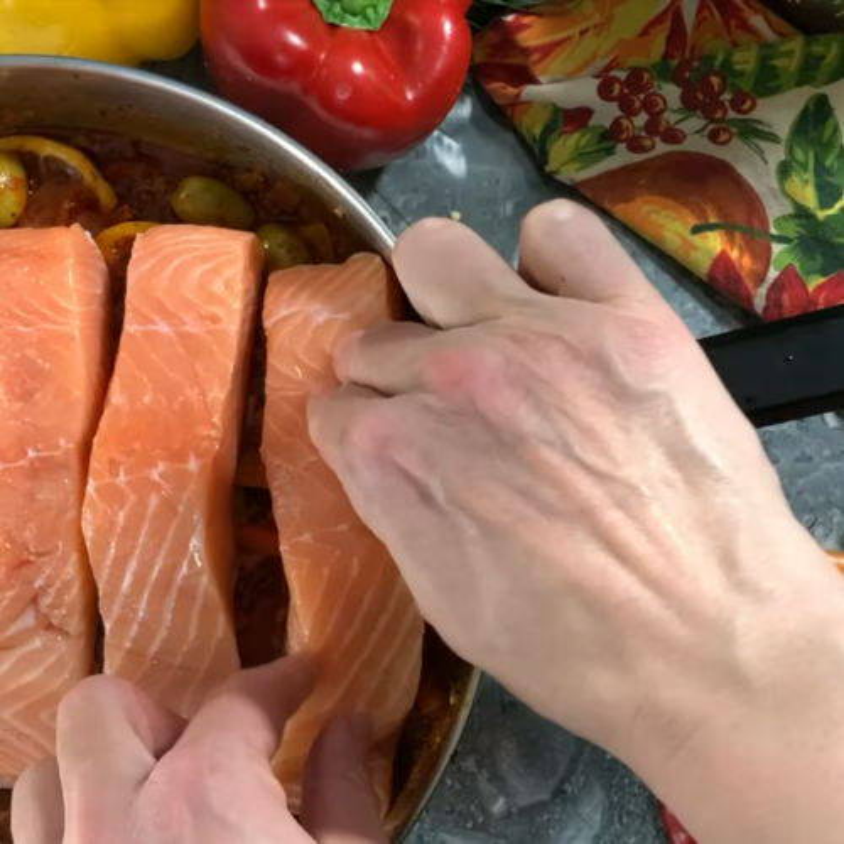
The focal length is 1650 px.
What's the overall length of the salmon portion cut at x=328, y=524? 15.5 cm
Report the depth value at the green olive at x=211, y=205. 52.6 cm
